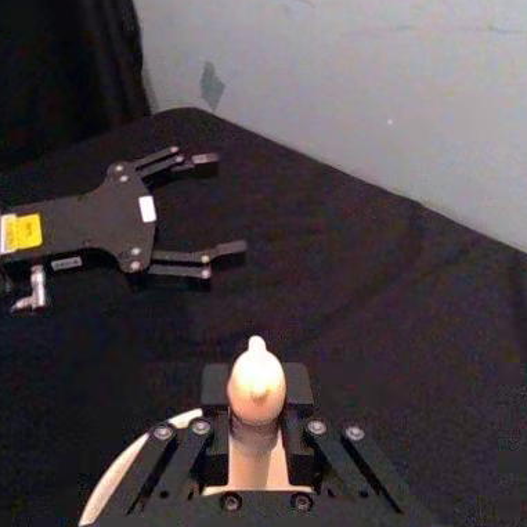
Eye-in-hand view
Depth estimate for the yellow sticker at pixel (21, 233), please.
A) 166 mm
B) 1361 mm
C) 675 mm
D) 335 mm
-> D
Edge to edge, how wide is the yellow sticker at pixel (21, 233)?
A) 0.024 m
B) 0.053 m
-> A
